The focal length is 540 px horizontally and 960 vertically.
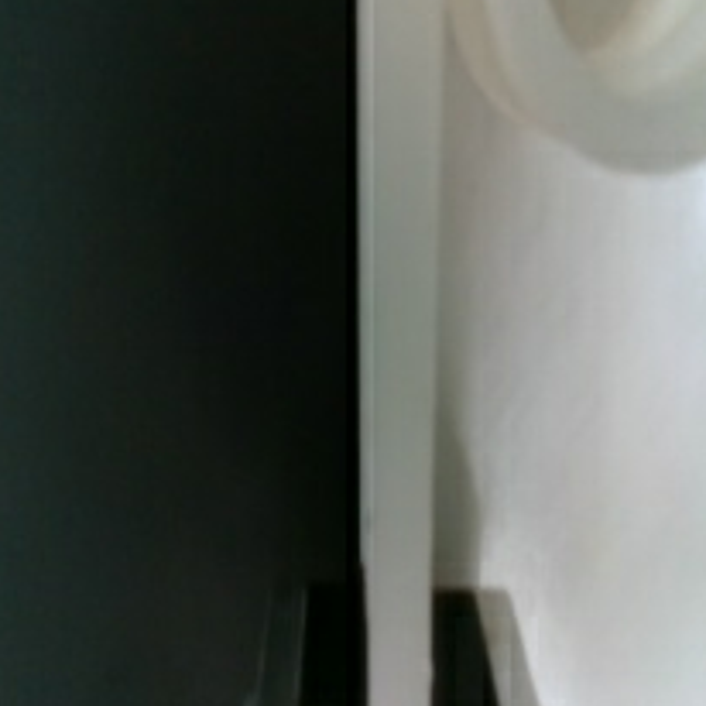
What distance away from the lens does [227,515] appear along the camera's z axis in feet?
0.317

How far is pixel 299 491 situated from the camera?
0.097 m

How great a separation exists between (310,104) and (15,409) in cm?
5.9

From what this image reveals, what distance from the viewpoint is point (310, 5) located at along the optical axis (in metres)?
0.082

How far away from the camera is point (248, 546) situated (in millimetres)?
98

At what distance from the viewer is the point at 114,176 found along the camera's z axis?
86 mm

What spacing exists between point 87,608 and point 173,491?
0.022 m

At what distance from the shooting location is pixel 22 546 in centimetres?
9.8

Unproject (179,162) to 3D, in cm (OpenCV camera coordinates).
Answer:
(-2.8, -1.7, 8.6)

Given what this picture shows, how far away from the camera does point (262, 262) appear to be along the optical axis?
8.9 cm

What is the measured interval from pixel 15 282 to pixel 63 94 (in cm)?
2.0

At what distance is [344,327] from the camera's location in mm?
91

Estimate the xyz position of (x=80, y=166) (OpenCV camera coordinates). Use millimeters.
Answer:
(-43, -17, 86)

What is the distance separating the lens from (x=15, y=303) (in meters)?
0.089

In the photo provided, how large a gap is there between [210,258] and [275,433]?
2.0cm

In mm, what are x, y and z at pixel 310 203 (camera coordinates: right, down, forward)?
(-7, -14, 87)

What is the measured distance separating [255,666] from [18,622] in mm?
44

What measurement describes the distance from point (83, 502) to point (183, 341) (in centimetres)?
2.5
